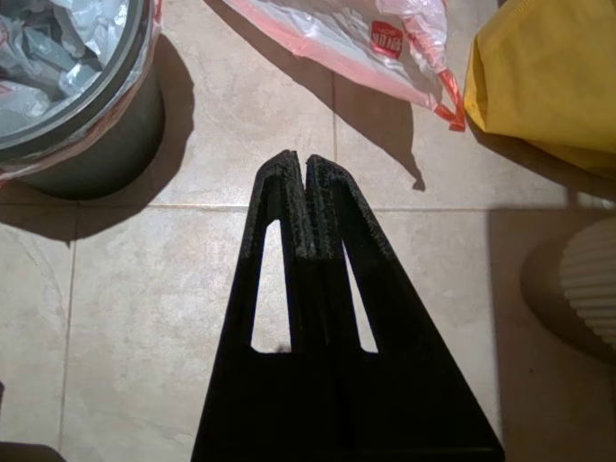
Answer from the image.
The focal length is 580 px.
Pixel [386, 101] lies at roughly 0.70 m from the camera.
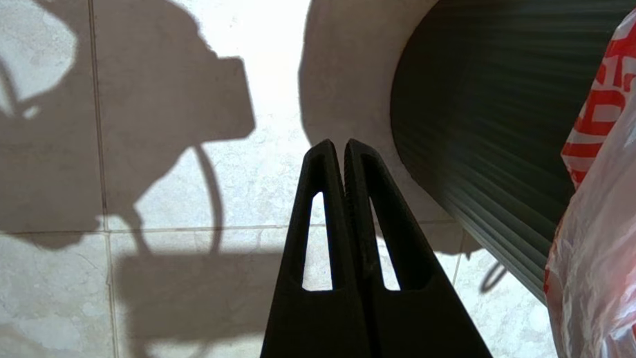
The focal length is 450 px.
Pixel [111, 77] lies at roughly 0.30 m from the camera.
